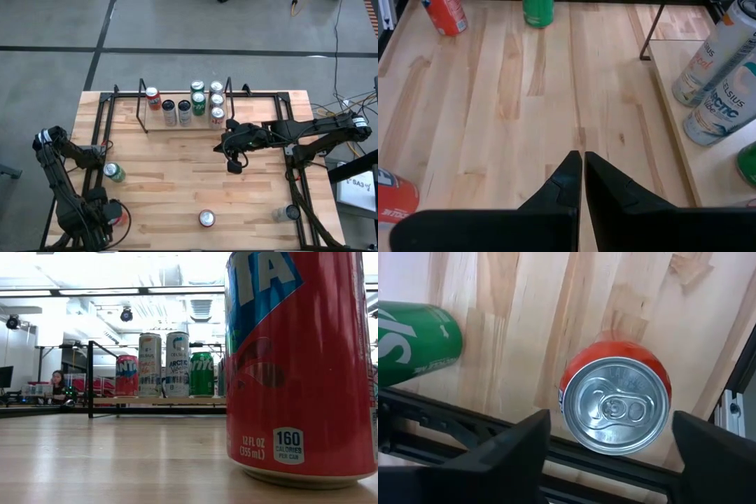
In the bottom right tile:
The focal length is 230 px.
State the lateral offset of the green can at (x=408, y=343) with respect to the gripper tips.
Around 14.6 centimetres left.
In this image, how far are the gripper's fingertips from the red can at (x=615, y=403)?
Around 1.0 centimetres, I'd say.
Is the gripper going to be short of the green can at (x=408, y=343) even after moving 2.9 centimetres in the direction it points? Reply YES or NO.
YES.
